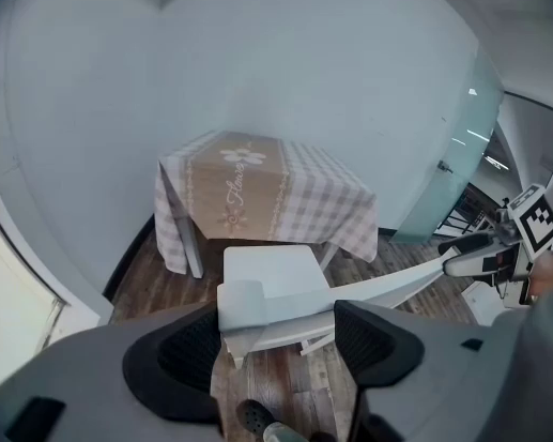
1. In this picture, how far from the camera is point column 349, row 86, in centimeters? Just the number.
83.9
2. In terms of distance to the camera, which is greater: point column 320, row 111 or point column 292, row 76?
point column 320, row 111
3. What's the depth of point column 278, row 372 in this frame, in centimeters? Just the number.
61.2
4. Can you tell how far point column 411, row 189 is from the camera, in centimeters? Just the number.
136.8
5. what is distance of point column 272, row 184 to the camera
(in centimeters) Just the number.
53.1
6. How far back from the lens is point column 351, row 158, in centimeters? Just the number.
115.7
